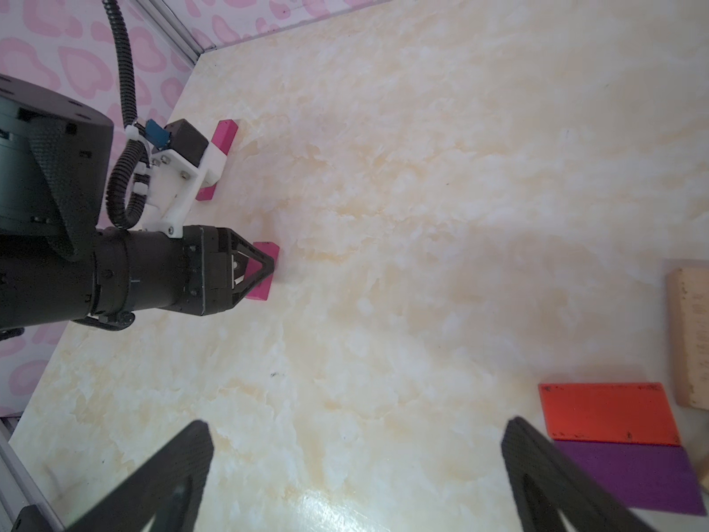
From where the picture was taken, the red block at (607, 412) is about 7.0 inches away.
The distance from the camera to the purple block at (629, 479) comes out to 6.5 inches.
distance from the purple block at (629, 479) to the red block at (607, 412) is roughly 1.2 inches
